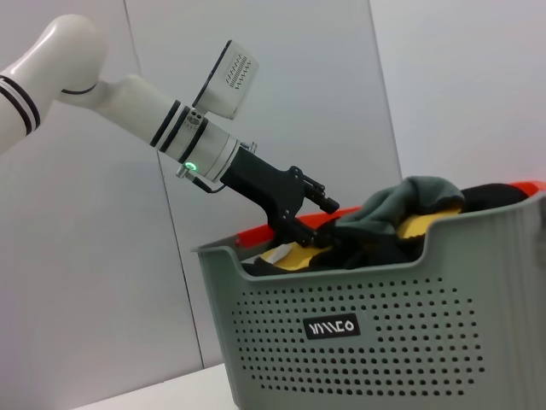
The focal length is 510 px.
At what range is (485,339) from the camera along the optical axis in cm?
43.6

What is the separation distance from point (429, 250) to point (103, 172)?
0.469m

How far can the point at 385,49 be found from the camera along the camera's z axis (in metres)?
0.826

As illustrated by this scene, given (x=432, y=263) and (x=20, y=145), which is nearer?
(x=432, y=263)

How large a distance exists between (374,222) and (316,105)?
353mm

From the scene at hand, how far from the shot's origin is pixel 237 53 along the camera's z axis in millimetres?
542

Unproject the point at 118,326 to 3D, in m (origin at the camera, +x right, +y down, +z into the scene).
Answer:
(-0.224, 0.167, 0.726)

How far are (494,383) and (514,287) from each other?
0.083 meters

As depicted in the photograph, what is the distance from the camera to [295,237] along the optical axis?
57.8 centimetres

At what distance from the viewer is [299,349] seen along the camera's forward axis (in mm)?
509

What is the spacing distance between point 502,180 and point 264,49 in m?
0.387

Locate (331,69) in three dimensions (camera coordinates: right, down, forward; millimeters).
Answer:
(83, -216, 816)

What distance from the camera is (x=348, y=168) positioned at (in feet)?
2.731

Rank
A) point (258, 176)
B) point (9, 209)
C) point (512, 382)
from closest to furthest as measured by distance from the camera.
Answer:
point (512, 382) < point (258, 176) < point (9, 209)

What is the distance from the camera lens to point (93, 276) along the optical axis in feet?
2.340

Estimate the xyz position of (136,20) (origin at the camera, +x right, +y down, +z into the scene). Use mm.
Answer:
(-197, -256, 719)

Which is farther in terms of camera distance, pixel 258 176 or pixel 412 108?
pixel 412 108

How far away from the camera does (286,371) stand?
52.1 centimetres

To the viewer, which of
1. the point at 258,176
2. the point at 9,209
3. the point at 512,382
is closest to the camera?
the point at 512,382

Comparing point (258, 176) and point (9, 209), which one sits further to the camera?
point (9, 209)

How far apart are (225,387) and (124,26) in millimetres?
503

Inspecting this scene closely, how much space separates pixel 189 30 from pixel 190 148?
0.290 metres

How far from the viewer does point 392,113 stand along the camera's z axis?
2.776 ft
